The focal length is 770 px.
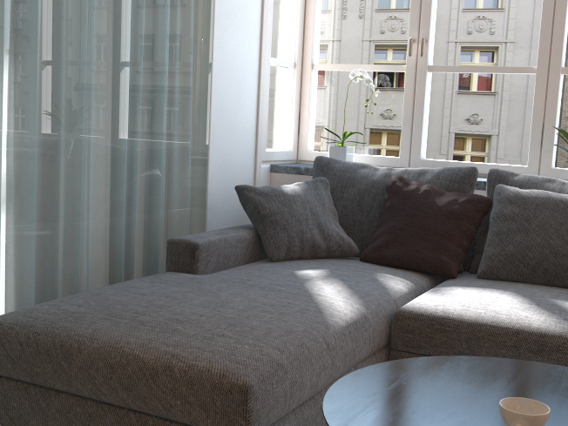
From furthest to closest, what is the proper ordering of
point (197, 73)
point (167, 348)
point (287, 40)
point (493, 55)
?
point (493, 55), point (287, 40), point (197, 73), point (167, 348)

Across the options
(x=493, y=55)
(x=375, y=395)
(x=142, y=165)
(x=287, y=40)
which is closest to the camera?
(x=375, y=395)

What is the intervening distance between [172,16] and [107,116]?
0.60m

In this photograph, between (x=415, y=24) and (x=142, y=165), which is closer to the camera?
(x=142, y=165)

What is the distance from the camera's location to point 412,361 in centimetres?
189

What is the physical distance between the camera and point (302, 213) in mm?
3468

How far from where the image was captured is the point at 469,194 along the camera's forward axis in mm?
3389

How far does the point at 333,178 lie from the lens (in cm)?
375

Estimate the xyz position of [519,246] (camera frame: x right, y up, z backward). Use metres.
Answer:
(0.96, -0.14, -3.14)

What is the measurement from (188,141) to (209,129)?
0.61ft

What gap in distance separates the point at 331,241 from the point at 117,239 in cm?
94

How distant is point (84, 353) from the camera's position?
6.90 feet

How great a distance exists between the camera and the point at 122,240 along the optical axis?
319 cm

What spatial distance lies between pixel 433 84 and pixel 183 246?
6042 cm

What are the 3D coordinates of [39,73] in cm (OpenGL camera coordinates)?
(-85, 49, -270)

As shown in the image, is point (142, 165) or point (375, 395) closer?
point (375, 395)

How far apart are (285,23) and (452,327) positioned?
36810mm

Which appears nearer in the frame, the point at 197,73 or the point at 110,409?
the point at 110,409

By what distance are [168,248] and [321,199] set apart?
0.83 m

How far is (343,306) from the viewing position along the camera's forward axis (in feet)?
8.56

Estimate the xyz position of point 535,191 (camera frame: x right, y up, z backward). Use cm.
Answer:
(107, 9, -326)

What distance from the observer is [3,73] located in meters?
2.56

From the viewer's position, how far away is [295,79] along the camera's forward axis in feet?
14.6
